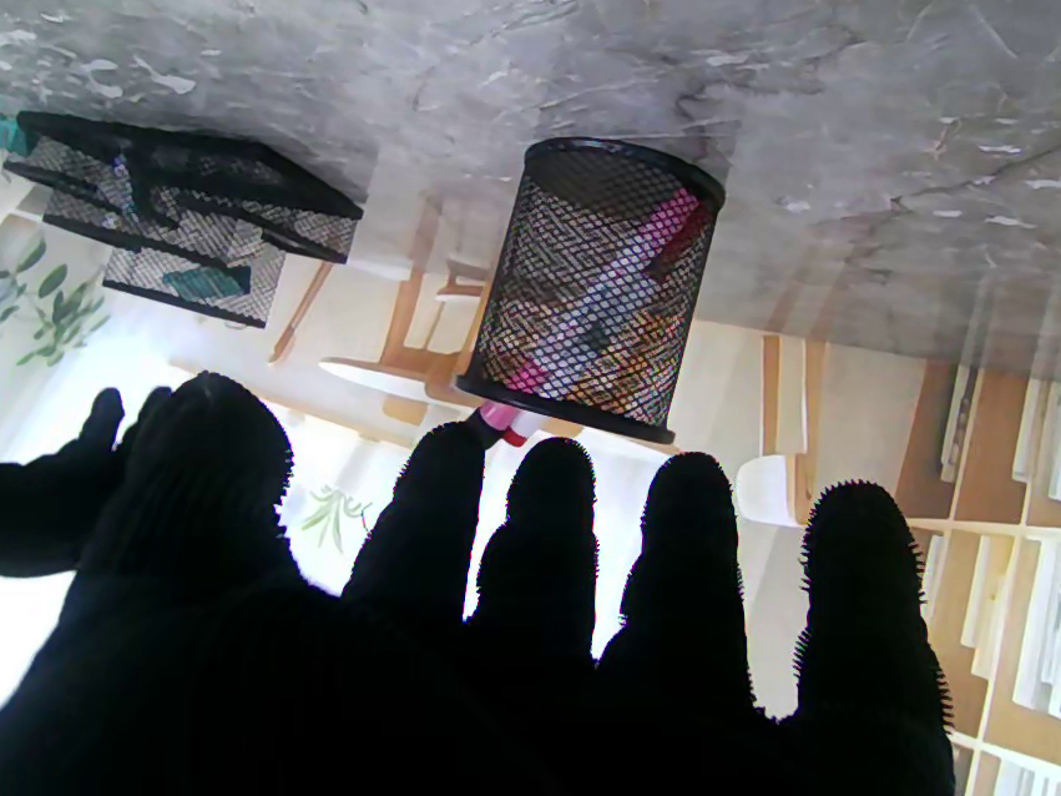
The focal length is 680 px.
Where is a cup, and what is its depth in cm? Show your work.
Location: (595, 286)
Edges: (500, 257), (694, 306)
Size in the image = sqrt((694 - 500)^2 + (306 - 257)^2) = 200 px
Physical size ≈ 7.8 cm
Distance = focal length * physical size / size in the image = 680 * 7.8 / 200 = 26.5 cm
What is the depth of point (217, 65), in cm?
26.8
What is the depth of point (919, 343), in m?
0.422
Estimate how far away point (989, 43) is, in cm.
13.8
